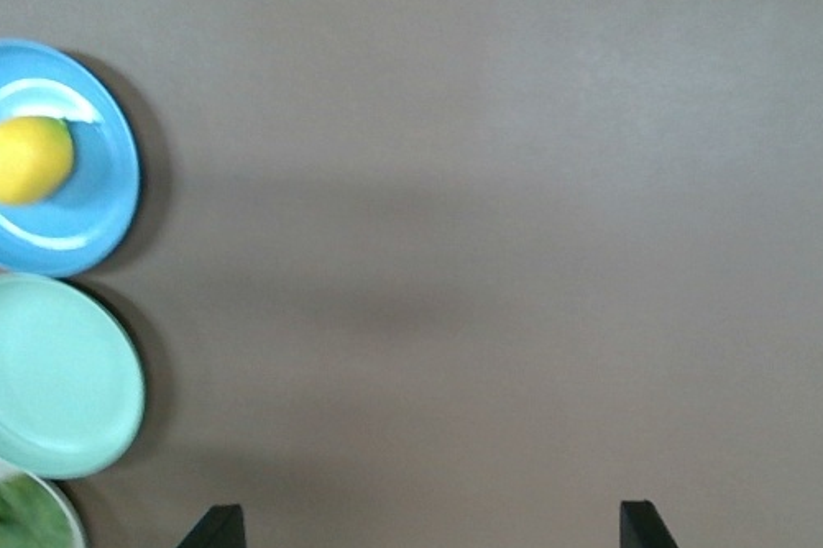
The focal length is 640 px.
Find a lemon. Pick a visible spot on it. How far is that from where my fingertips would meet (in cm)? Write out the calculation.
Where the fingertips would meet: pixel (435, 511), depth: about 16.4 cm
Lemon: pixel (18, 156), depth: about 50.2 cm
Ahead = object depth - fingertip depth = 50.2 - 16.4 = 33.8 cm
Right of the fingertips: about -35.4 cm
Down from the fingertips: about -15.8 cm
Total distance = sqrt(ahead^2 + right^2 + down^2) = sqrt(33.8^2 + (-35.4)^2 + (-15.8)^2) = 51.4 cm
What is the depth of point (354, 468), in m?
0.597
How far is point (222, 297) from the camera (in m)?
0.572
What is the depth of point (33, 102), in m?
0.537
